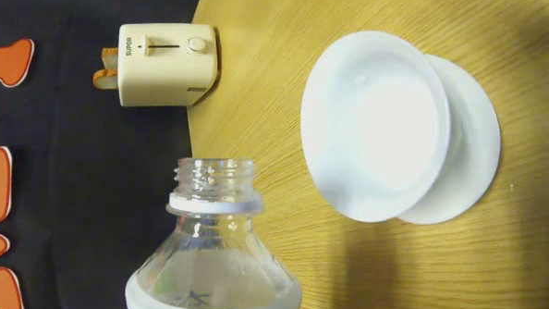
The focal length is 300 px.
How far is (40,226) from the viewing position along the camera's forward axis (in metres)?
0.401

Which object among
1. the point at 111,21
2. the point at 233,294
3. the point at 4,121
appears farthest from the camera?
the point at 111,21

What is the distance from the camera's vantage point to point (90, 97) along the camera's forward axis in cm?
48.8

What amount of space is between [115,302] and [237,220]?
0.505 meters

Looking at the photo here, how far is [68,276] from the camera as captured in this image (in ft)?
1.288

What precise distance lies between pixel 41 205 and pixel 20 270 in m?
0.150

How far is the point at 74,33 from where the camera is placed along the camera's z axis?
443 mm

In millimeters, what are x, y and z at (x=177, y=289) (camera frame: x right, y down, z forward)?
(-28, 45, 76)

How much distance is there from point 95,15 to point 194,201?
613 millimetres

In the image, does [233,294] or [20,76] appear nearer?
[233,294]

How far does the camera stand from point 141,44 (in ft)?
1.305

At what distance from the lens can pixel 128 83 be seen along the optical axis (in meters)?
0.407

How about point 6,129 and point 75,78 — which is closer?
point 6,129

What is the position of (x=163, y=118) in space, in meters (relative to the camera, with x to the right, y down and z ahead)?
(-0.236, -0.094, 0.606)

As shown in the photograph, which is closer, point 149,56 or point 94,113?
point 149,56

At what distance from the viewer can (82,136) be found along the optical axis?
0.481 m

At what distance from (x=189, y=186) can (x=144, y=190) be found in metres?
0.499

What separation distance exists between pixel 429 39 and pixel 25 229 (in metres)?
0.635

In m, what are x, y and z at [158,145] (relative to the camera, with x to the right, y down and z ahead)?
(-0.239, -0.026, 0.581)

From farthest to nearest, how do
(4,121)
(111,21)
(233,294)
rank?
(111,21)
(4,121)
(233,294)

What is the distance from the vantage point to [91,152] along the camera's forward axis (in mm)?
493

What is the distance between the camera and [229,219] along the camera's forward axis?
0.295ft

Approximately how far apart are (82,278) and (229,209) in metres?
0.509
